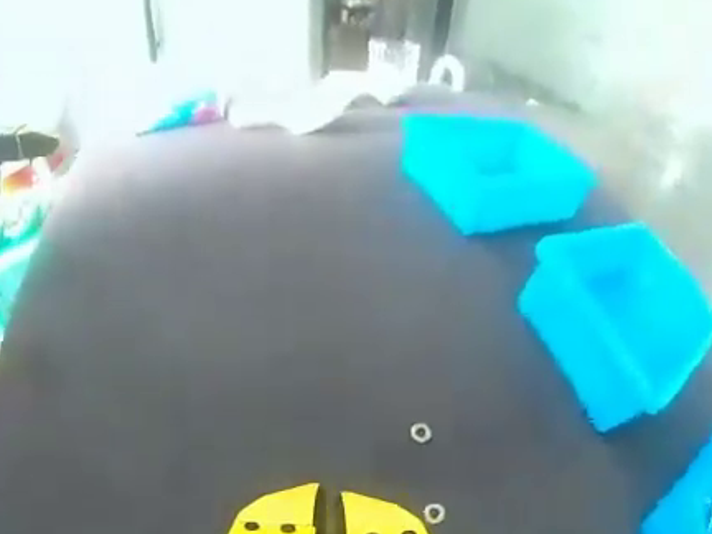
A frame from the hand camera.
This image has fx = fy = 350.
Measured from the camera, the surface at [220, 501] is 4.7 inches away.
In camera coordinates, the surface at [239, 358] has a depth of 6.8 inches.
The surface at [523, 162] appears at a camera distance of 13.9 inches.
